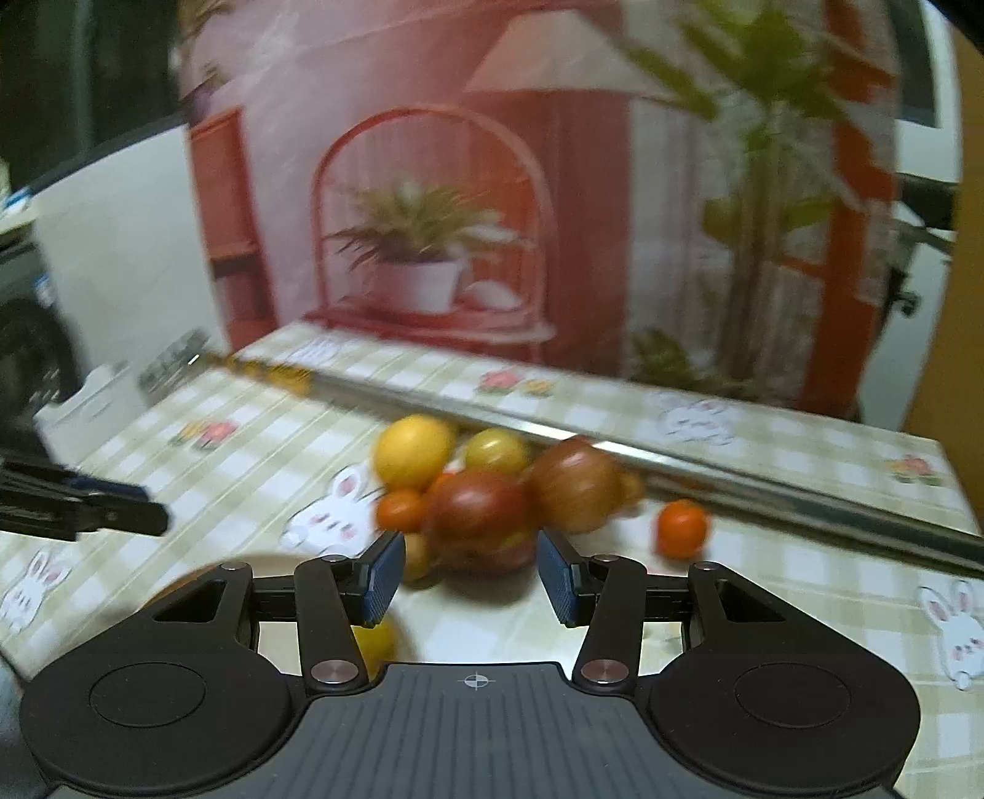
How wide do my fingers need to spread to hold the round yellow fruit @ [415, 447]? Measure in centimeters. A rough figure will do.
6cm
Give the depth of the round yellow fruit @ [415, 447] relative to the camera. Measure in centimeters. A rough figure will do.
35cm
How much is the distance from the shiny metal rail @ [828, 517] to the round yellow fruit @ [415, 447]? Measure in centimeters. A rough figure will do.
33cm
